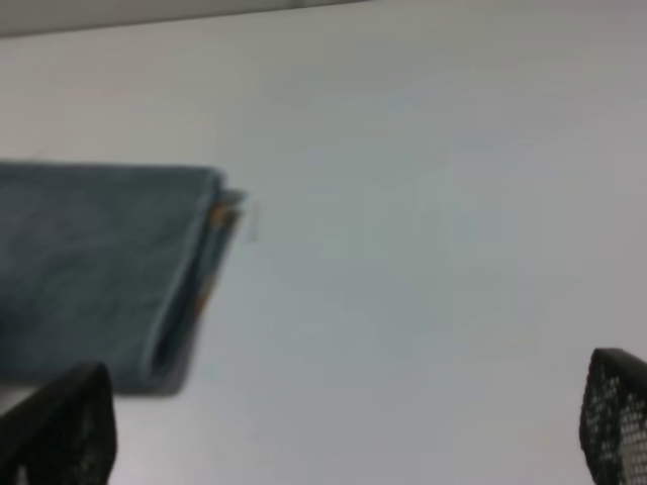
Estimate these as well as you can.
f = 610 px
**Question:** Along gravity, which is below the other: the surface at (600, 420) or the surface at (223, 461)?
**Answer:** surface at (223, 461)

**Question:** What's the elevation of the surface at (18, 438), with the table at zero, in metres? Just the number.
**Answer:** 0.289

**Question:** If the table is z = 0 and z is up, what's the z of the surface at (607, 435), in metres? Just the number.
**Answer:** 0.259

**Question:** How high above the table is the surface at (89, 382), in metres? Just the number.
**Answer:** 0.277

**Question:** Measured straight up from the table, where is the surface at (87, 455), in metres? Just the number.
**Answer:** 0.272

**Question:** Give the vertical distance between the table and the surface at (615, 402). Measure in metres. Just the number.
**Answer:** 0.264

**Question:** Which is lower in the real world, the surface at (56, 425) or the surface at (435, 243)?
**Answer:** surface at (435, 243)

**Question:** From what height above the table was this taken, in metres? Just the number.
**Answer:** 0.365

